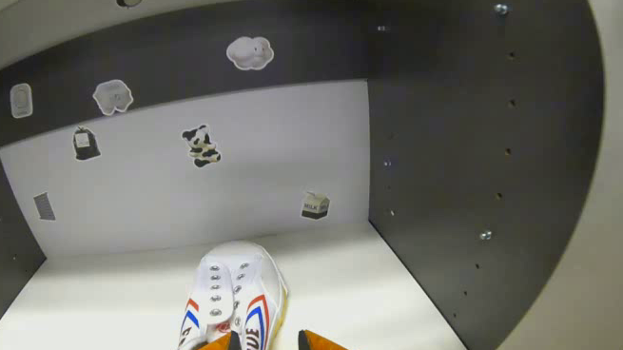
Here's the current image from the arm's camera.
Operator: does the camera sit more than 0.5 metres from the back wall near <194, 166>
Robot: nope
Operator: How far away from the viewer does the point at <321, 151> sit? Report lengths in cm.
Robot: Close to 37.7 centimetres.
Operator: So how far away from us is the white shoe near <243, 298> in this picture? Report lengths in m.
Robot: The camera is 0.234 metres from the white shoe near <243, 298>.
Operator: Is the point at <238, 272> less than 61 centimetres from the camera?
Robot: yep
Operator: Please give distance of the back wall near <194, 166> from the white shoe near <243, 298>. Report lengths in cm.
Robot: Around 19.0 centimetres, point to point.
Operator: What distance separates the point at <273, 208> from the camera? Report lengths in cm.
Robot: Approximately 39.2 centimetres.
